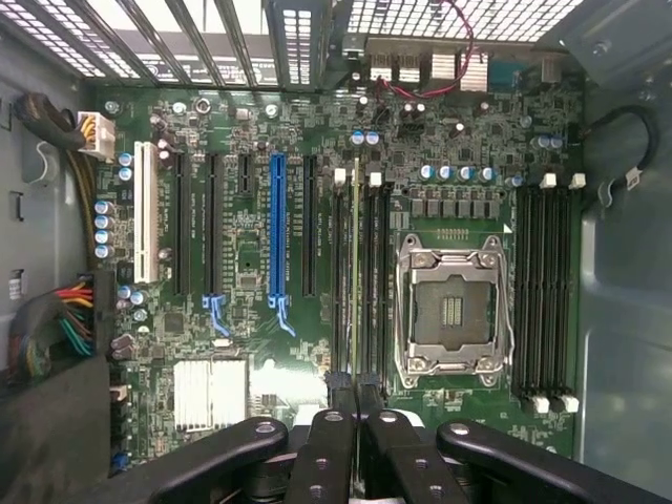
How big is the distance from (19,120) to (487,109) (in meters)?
0.270

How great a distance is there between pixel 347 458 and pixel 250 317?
0.191m

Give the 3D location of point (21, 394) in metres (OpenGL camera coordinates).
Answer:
(-0.132, -0.058, -0.172)

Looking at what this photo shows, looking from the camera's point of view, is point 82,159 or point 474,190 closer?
point 82,159

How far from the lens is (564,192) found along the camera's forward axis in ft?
0.880

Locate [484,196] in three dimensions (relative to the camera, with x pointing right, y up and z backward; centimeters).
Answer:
(10.0, 4.0, -27.8)

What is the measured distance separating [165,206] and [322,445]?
0.702ft

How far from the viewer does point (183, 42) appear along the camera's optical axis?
206mm

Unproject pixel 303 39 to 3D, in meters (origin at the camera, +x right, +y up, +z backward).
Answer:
(-0.015, 0.105, -0.197)

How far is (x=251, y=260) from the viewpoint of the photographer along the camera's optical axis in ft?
0.882

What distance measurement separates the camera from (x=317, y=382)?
0.898 feet

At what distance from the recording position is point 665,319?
0.218 meters

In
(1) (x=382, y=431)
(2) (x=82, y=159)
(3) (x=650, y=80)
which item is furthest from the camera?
(2) (x=82, y=159)

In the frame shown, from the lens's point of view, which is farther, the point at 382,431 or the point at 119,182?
the point at 119,182

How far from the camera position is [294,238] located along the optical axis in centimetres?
27.0

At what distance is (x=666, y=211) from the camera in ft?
0.715

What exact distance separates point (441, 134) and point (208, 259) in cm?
17.3

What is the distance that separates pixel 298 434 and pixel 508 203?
0.756 ft

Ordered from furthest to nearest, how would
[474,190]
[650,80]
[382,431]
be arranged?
[474,190] > [650,80] > [382,431]

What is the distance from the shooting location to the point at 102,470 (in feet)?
0.768

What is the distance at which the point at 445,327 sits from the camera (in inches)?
10.86

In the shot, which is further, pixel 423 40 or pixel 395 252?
pixel 395 252

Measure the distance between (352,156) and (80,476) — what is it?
23.7cm
